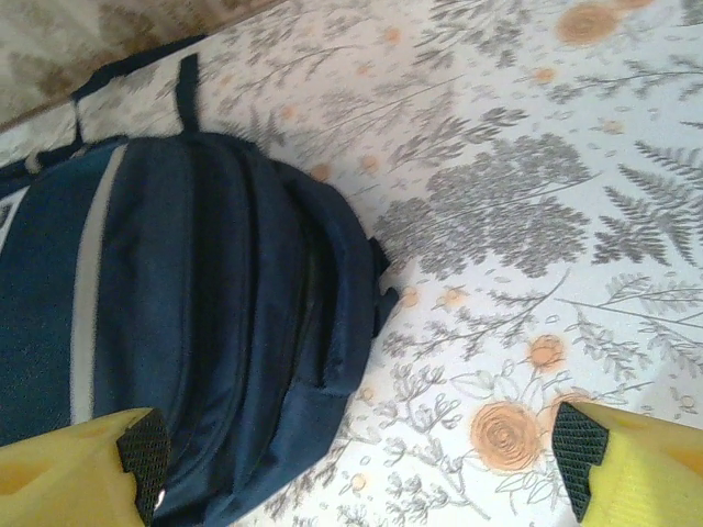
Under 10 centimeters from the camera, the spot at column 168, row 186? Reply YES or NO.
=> NO
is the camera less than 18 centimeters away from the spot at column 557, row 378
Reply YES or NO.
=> NO
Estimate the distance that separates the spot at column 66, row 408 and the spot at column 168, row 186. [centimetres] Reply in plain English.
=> 14.3 centimeters or so.
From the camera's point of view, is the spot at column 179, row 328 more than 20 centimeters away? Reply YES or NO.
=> YES
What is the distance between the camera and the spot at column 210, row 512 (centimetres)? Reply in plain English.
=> Roughly 23.8 centimeters from the viewpoint.
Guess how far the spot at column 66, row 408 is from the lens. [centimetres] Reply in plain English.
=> The spot at column 66, row 408 sits about 24.2 centimeters away.
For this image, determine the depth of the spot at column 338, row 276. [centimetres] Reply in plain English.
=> Looks like 26.2 centimeters.
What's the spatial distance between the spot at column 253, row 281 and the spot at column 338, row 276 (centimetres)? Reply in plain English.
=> They're about 5.1 centimeters apart.
